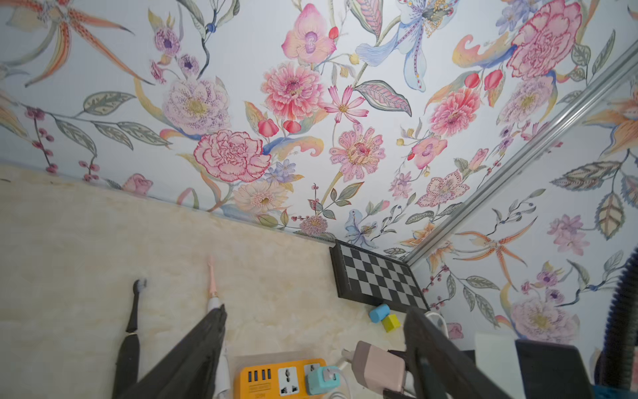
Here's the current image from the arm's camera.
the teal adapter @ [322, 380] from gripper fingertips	33.2 cm
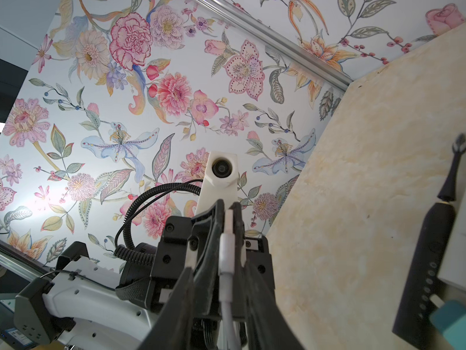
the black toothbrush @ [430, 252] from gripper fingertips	23.1 cm
